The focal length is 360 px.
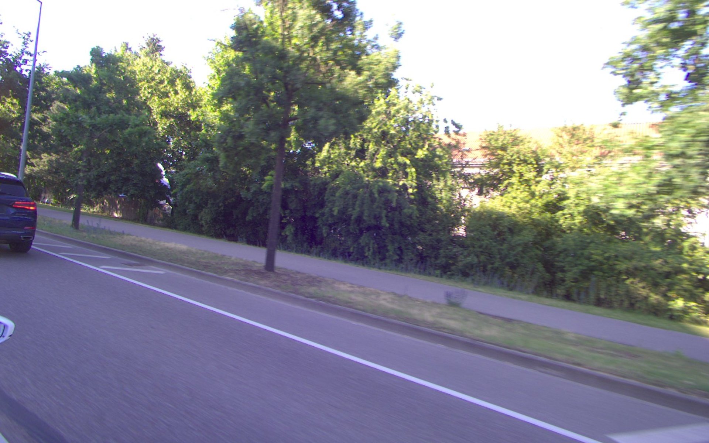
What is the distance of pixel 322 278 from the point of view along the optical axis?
990 centimetres

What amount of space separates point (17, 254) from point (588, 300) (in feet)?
53.1

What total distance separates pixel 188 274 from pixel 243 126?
11.6 ft

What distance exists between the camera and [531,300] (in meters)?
11.1

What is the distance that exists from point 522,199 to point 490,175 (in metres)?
3.27

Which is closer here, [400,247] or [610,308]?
[610,308]

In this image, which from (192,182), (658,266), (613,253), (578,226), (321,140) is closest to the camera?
(321,140)

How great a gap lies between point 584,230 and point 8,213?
60.1 ft

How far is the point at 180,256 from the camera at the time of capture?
35.2 feet

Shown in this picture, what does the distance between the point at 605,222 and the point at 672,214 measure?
17.0ft

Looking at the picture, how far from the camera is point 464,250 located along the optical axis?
16.0 meters

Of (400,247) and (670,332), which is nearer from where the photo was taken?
(670,332)

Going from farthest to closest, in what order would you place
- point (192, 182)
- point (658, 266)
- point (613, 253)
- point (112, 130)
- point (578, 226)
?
point (192, 182), point (578, 226), point (112, 130), point (613, 253), point (658, 266)

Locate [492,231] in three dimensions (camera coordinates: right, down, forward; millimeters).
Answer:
(5392, 2, 14463)

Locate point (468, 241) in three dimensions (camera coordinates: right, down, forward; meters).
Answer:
(4.88, 0.42, 15.92)

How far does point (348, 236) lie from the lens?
1774 cm

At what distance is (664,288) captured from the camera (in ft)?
37.2

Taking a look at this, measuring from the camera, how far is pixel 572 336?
6943 millimetres

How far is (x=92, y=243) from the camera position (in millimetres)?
10828

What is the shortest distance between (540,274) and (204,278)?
11615 mm

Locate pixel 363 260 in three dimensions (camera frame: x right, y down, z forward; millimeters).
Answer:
(312, 1257, 16482)

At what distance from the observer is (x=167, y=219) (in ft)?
93.9

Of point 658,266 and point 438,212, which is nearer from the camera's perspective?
point 658,266
